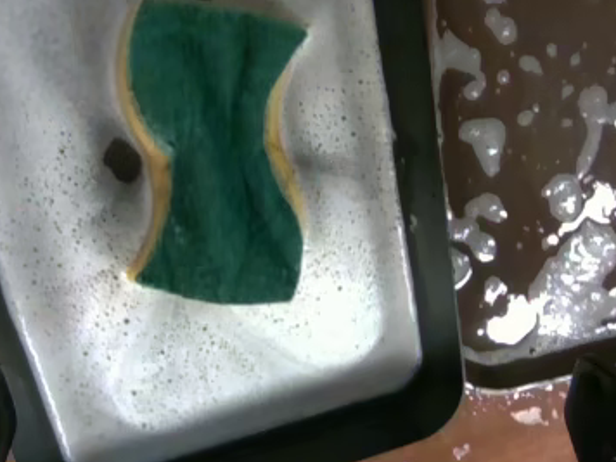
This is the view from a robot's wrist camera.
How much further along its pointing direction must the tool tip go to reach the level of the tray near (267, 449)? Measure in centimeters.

12.4 cm or so.

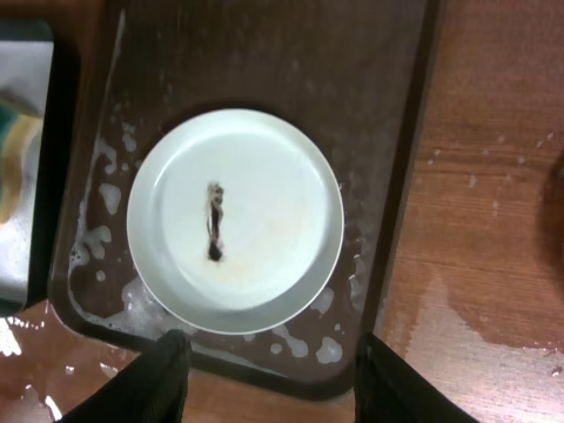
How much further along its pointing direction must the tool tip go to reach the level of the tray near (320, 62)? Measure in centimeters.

28.4 cm or so.

